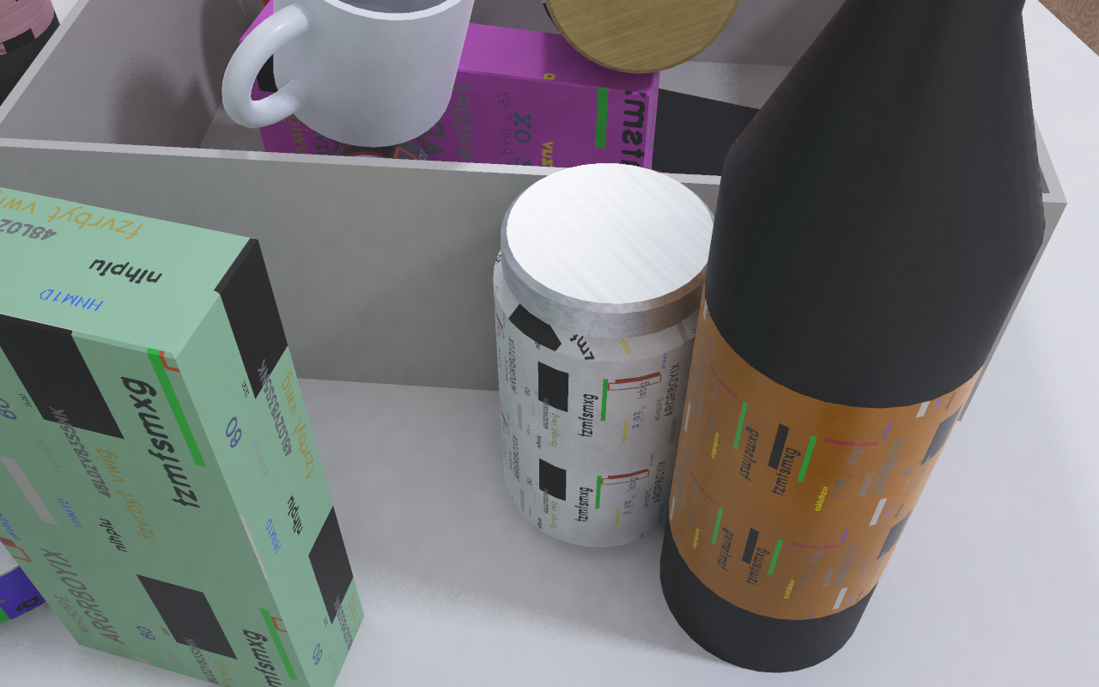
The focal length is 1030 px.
Checking: how far is the jar at (x=597, y=346) from my camera right now, in m? A rough figure will do. 0.31 m
From the camera's point of view, is the mug at (x=352, y=67) or the point at (x=162, y=264) farther away? the mug at (x=352, y=67)
Which is at a greater distance from the camera, the point at (x=678, y=489) or the point at (x=476, y=151)? the point at (x=476, y=151)
The point at (x=227, y=337) — depth, in m? A rough figure will do. 0.23 m
Compare the depth of the point at (x=659, y=359) and the point at (x=334, y=211); which is closer to the camera? the point at (x=659, y=359)
